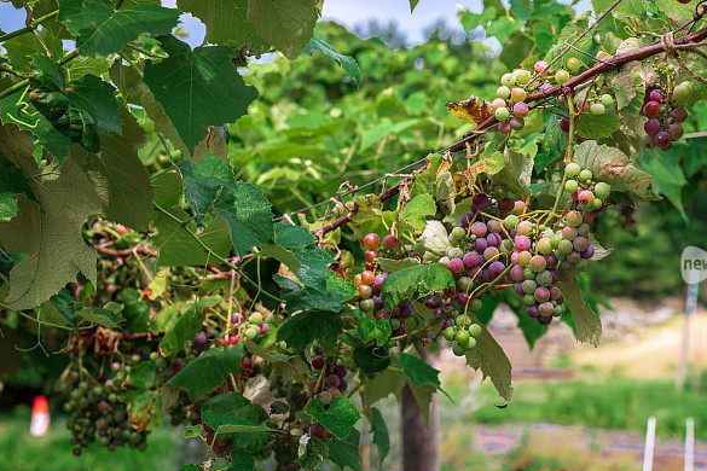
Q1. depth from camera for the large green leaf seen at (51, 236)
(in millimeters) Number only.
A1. 1437

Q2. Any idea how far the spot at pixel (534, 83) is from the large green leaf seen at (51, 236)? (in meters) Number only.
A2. 0.590

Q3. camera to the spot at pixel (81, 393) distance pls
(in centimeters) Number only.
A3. 175.2

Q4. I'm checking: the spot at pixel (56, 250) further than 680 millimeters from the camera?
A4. yes

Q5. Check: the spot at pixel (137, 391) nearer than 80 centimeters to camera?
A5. no

